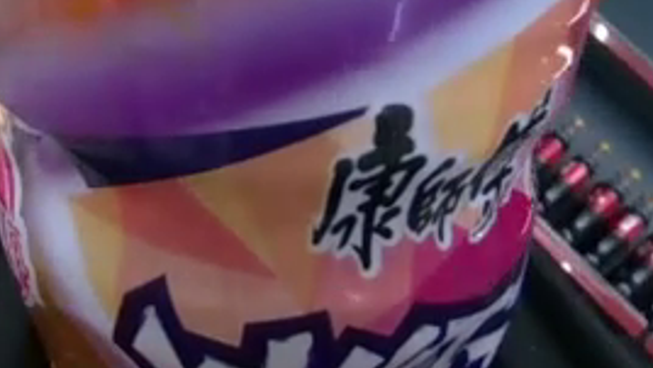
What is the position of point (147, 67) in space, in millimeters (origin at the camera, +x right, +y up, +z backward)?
(-14, 9, -61)

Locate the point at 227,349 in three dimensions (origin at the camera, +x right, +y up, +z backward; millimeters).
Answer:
(-9, -16, -76)

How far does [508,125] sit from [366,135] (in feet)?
0.045

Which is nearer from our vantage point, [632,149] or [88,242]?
[88,242]

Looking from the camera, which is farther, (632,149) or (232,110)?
(632,149)

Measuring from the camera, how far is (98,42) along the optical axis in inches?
2.41

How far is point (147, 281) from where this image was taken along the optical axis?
7.3cm

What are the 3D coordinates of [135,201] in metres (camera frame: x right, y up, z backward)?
(-0.017, -0.002, -0.069)

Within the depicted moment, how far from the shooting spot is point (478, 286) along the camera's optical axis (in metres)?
0.082

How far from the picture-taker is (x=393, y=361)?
0.267 feet

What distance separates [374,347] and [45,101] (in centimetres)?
3.9

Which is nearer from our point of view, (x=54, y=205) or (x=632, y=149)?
(x=54, y=205)

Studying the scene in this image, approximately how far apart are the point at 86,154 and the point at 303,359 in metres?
0.028

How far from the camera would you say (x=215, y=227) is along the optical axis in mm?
69

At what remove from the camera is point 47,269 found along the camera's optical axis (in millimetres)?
77

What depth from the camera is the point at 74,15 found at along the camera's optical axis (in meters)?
0.061

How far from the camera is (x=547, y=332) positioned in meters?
0.095

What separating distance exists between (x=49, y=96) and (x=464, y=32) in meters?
0.034

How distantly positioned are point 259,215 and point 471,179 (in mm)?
19

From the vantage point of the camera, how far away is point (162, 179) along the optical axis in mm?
67

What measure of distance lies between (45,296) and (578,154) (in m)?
2.556
